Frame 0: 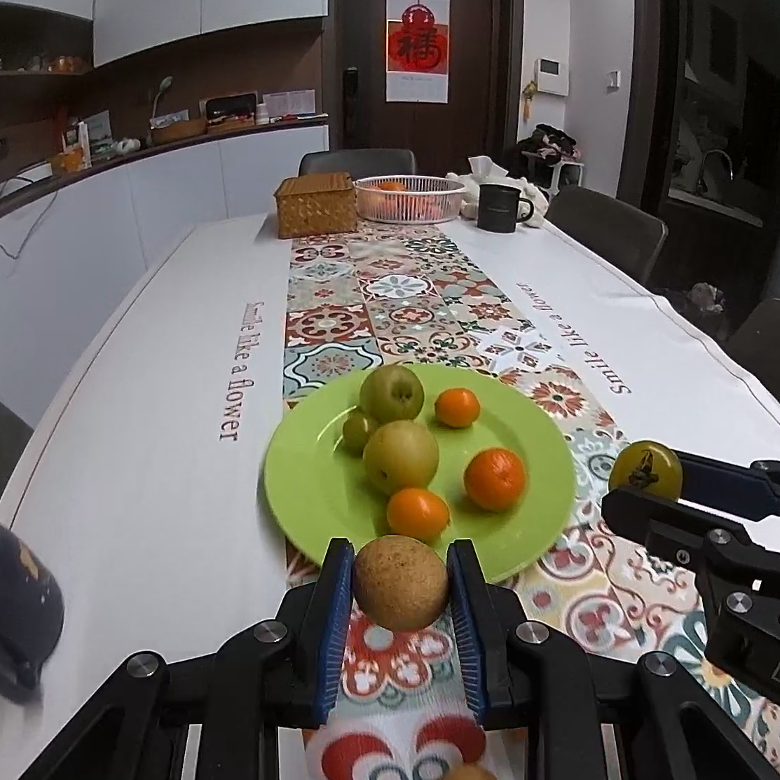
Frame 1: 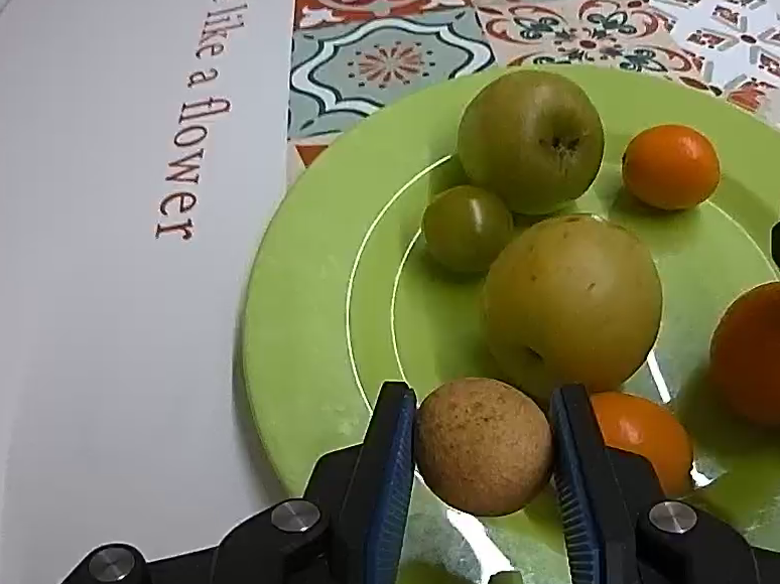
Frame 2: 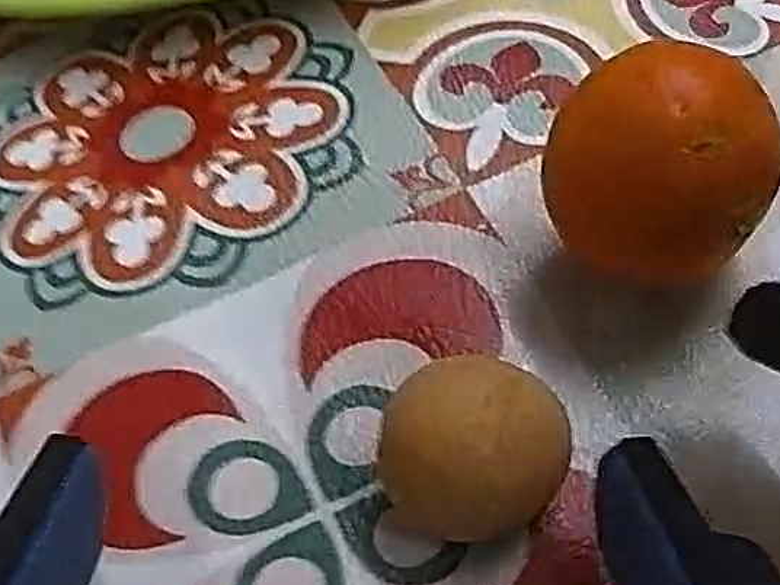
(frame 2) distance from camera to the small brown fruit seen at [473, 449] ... 4.7 in.
